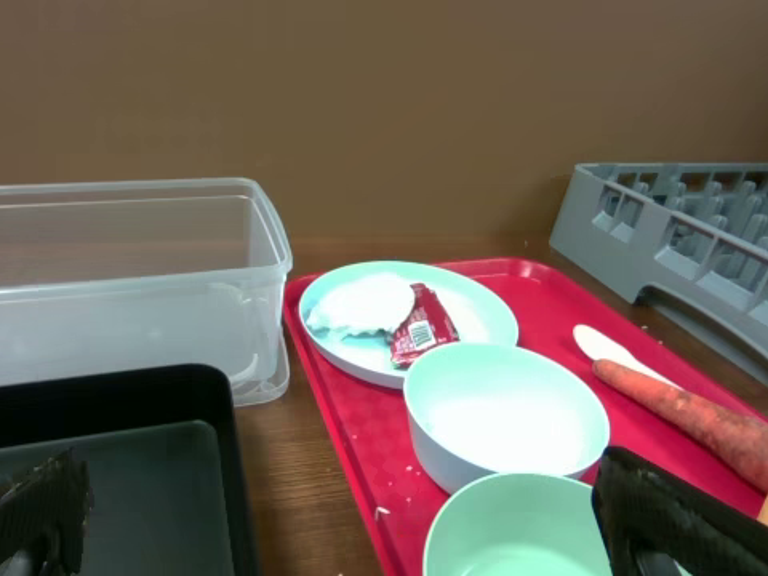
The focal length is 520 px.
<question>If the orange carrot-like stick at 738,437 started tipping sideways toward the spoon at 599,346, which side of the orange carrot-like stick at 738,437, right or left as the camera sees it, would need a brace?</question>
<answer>Left.</answer>
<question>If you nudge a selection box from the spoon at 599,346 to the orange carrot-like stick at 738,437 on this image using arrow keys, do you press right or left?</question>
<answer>Right.</answer>
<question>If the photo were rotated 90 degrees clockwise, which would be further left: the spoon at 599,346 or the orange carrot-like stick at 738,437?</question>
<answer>The orange carrot-like stick.</answer>
